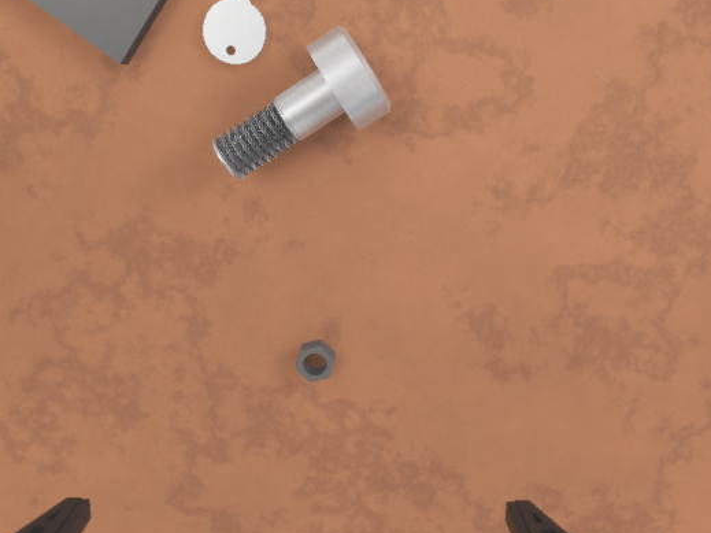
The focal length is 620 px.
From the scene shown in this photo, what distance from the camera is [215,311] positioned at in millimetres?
284

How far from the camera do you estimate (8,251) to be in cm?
27.7

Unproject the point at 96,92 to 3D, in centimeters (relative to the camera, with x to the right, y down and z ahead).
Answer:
(-10.9, -7.3, 25.8)

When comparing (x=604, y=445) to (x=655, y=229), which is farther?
(x=604, y=445)

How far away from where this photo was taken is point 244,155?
241 mm

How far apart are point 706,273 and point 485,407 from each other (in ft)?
0.381

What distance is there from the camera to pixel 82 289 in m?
0.282

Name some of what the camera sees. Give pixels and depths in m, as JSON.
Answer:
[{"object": "key", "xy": [237, 11], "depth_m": 0.246}, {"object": "bolt", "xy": [307, 106], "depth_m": 0.231}, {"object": "nut", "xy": [315, 372], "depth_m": 0.287}]

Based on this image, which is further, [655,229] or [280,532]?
[280,532]

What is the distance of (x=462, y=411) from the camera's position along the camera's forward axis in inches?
11.73

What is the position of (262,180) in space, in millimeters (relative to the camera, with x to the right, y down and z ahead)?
(-41, -38, 268)

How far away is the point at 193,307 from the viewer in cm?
28.4

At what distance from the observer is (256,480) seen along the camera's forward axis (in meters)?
0.308

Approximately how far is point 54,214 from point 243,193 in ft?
0.277

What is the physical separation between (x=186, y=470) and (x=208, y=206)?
13.3 cm

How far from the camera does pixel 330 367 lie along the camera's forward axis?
28.3 centimetres

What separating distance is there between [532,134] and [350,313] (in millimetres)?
112
